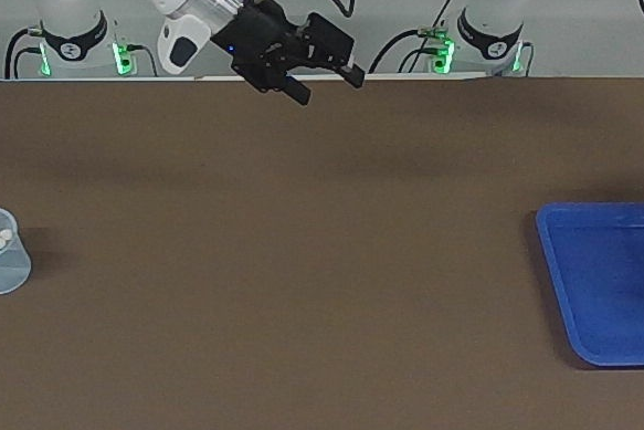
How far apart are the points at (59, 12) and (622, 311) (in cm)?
105.3
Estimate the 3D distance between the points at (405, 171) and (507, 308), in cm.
28.2
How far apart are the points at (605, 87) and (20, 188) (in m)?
1.042
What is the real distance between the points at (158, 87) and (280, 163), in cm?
27.9
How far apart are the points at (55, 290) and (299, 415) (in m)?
0.398
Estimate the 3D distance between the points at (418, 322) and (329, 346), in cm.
13.3
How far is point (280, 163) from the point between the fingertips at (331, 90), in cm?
34.1
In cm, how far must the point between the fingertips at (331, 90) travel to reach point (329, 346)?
36.0
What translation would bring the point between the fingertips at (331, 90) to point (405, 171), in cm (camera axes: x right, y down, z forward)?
14.3, 7.9, 32.3
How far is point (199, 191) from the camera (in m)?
1.095
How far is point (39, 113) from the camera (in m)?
1.184
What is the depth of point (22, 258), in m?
0.987
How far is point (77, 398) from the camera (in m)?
0.893
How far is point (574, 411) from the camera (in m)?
0.892
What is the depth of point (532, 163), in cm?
113.5
